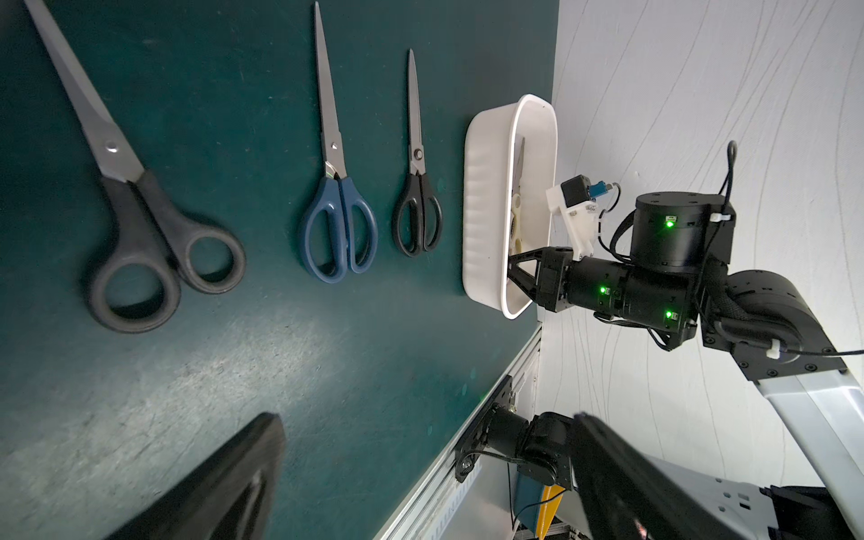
Give the lateral move that would center the gripper on the blue-handled scissors at (337, 197). (in meters)
=> left: 0.063
Give the lateral move that would center the gripper on the white storage box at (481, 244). (in meters)
=> right: 0.064
Give the lateral move that would center the gripper on the black scissors at (418, 199). (in meters)
=> left: 0.008
Along the approach axis only, how far from the fingertips to the blue-handled scissors at (337, 197) in meters? Number only.
=> 0.145
Determine if the end effector, advanced 0.09 metres along its pointing direction, would still be short of the black scissors at (418, 199). (yes/no)
=> yes
Estimate how much forward motion is left before the fingertips come level with the white storage box. (in meters) Number only.
=> 0.262
